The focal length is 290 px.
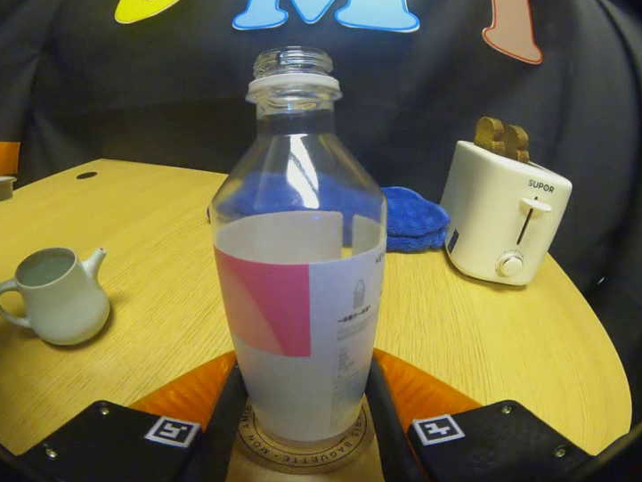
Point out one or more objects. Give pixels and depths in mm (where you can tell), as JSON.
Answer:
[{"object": "round coaster", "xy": [302, 452]}, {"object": "teapot", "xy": [54, 298]}, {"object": "folded blue cloth", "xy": [413, 217], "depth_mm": 348}, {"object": "water bottle", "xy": [299, 262]}, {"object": "white toaster", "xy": [502, 213], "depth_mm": 241}, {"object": "wooden table", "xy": [159, 262], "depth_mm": 268}]

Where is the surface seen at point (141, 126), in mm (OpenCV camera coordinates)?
(-408, -297, 504)

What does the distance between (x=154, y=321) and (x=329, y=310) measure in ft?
0.63

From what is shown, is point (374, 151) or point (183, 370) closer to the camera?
point (183, 370)

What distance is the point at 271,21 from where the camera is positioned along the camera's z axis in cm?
35.4

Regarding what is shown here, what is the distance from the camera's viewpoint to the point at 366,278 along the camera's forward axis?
0.08 meters

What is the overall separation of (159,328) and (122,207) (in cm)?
28.8

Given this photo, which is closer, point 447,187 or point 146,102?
point 447,187

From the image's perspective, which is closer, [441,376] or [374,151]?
[441,376]

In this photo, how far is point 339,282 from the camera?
77 mm

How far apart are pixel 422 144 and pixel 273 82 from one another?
1.356 feet

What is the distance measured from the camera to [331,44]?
0.36 meters

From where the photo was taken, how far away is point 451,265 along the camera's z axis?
1.046 ft

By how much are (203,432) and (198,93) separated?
23.00 inches

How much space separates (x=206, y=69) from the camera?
41.8 centimetres

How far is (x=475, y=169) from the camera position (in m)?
0.27

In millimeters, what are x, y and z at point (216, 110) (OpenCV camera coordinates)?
(-194, -279, 459)

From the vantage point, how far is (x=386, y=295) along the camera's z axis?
0.872ft
